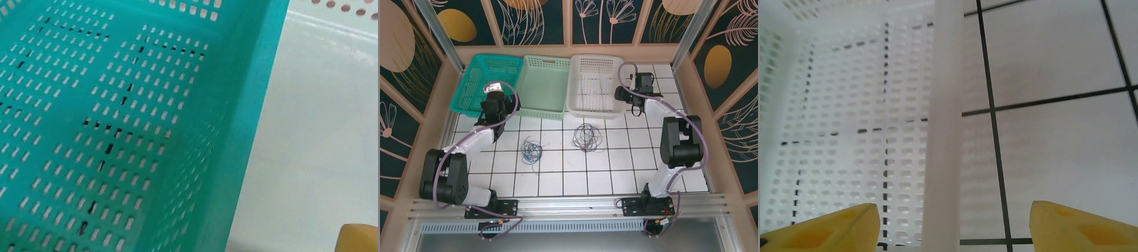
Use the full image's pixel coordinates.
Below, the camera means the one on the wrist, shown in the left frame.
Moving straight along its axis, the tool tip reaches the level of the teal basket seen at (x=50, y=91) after 8.0 inches.
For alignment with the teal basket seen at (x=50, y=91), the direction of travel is left.
